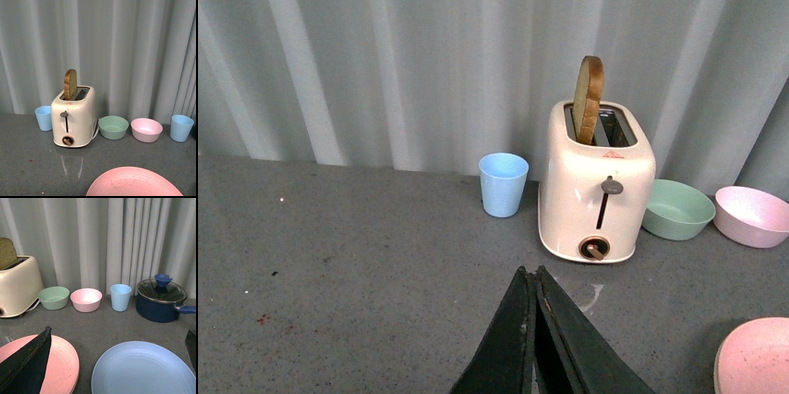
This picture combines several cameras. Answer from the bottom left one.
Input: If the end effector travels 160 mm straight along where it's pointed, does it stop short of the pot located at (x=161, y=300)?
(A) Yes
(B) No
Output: (A) Yes
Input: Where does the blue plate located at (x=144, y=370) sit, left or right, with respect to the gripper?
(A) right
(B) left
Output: (A) right
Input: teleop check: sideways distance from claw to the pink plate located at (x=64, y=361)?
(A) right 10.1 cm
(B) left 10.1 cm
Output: (B) left 10.1 cm
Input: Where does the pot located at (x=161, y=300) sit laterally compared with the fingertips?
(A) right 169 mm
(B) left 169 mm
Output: (A) right 169 mm
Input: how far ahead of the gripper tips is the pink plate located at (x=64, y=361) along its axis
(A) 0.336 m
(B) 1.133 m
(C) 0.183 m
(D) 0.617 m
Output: (C) 0.183 m
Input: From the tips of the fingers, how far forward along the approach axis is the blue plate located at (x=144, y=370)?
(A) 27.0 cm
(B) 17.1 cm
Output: (B) 17.1 cm
